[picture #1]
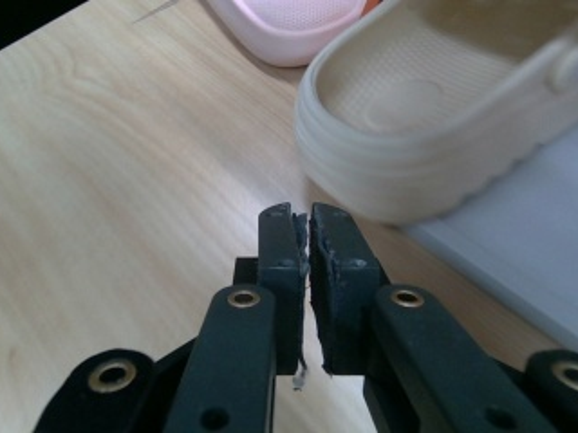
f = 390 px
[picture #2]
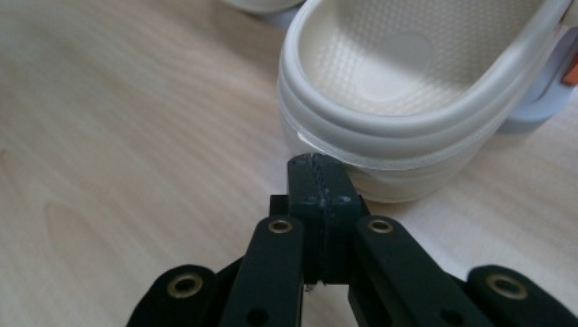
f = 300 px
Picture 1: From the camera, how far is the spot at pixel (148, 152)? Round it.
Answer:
24 centimeters
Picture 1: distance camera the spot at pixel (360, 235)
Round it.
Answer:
9 centimeters
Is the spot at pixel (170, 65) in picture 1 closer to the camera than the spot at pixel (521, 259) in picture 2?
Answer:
no
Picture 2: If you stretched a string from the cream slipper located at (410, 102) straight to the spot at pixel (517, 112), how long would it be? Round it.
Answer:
5 centimeters
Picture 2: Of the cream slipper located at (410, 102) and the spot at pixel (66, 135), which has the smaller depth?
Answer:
the cream slipper located at (410, 102)
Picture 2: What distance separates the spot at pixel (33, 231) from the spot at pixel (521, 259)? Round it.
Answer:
25 centimeters
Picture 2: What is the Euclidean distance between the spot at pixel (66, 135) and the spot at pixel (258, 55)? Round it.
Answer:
13 centimeters
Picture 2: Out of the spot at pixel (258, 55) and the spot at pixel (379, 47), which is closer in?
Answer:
the spot at pixel (379, 47)
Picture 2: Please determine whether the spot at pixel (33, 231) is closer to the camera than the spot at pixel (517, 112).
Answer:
no
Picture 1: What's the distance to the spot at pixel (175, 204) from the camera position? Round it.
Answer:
22 centimeters
